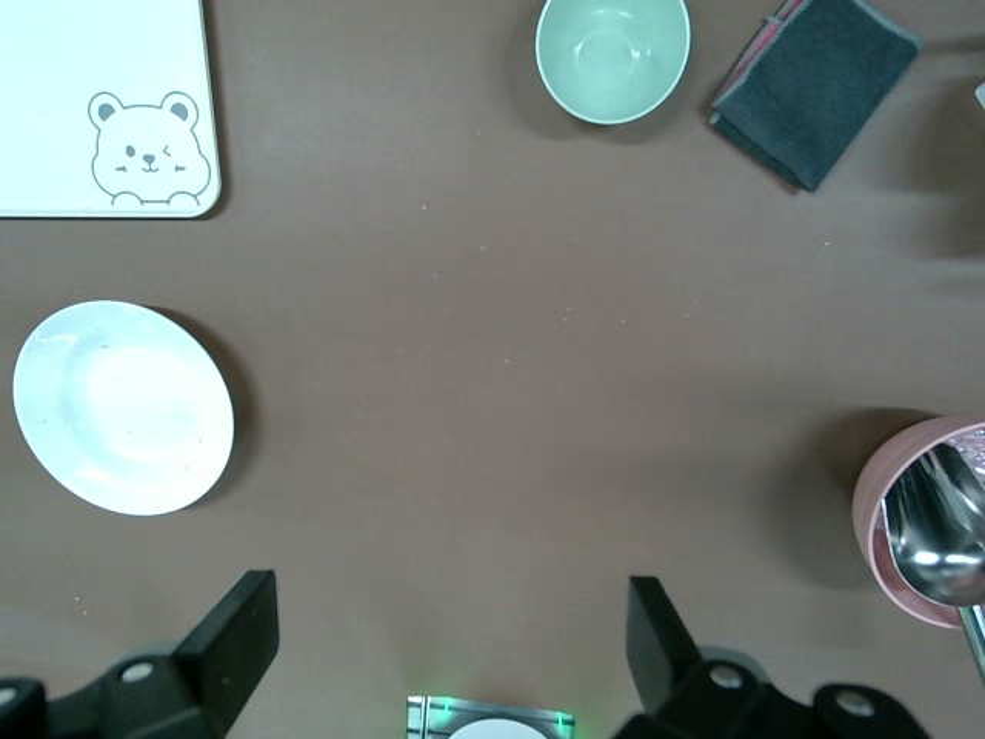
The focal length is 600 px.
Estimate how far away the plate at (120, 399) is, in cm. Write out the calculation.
Real size ≈ 22.7 cm
Opposite edges: (40, 324), (206, 491)
Apparent size = √((206 − 40)² + (491 − 324)²) = 235 px
Depth = focal length × real size / apparent size = 600 × 22.7 / 235 = 58.0 cm
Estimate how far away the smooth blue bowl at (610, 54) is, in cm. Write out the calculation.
Real size ≈ 11.9 cm
Opposite edges: (537, 62), (685, 62)
Apparent size = 685 − 537 = 148 px
Depth = focal length × real size / apparent size = 600 × 11.9 / 148 = 48.2 cm
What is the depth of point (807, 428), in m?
0.586
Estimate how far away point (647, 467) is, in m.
0.607
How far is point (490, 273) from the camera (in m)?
0.567
